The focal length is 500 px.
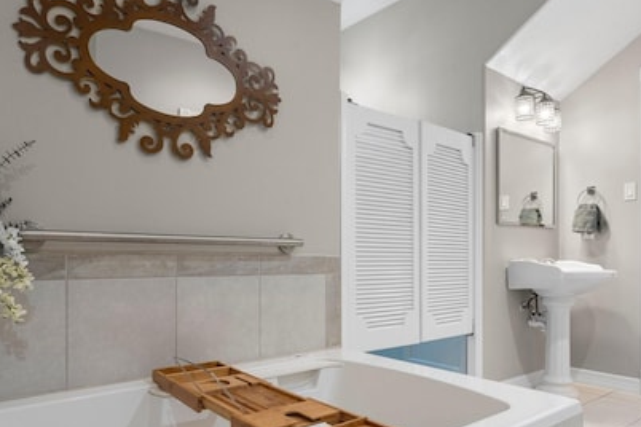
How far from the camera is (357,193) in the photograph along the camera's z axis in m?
2.38

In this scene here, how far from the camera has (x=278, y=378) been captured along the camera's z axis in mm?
1703

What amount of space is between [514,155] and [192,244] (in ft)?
7.41

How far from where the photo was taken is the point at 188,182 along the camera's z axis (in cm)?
178

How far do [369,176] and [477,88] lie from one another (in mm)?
1128

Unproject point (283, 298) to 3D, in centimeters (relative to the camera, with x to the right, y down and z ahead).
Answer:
(-15, 34, 198)

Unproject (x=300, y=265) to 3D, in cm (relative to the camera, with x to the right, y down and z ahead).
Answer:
(-8, 22, 206)

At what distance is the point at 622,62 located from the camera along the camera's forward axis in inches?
132

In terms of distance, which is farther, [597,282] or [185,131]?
[597,282]

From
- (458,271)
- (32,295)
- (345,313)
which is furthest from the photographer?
(458,271)

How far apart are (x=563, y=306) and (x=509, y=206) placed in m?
0.70

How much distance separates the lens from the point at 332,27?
7.49 ft

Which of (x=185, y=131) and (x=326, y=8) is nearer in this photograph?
(x=185, y=131)

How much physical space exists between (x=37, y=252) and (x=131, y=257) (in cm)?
26

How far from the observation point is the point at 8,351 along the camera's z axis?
4.60 ft

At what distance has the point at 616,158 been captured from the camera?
328cm

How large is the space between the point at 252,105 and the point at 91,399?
1146 mm

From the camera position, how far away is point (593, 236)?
335 centimetres

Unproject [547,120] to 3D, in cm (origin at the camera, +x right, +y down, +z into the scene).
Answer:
(149, -60, 331)

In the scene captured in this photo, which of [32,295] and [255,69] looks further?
[255,69]

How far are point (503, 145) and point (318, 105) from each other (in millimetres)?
1452

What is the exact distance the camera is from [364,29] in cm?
396

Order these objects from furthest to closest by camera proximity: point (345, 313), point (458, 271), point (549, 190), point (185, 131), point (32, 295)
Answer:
point (549, 190)
point (458, 271)
point (345, 313)
point (185, 131)
point (32, 295)
